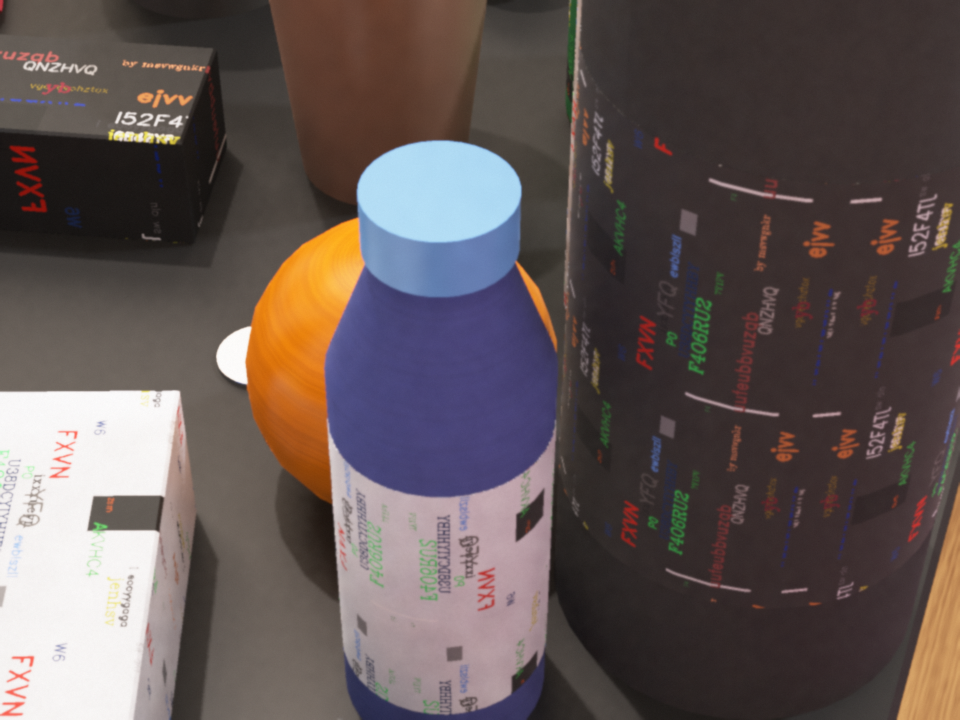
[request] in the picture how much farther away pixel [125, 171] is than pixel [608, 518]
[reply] 12.9 cm
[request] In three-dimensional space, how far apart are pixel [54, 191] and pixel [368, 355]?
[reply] 22.2 cm
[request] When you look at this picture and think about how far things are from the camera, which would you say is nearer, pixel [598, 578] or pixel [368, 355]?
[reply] Pixel [368, 355]
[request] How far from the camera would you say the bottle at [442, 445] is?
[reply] 36.0 cm
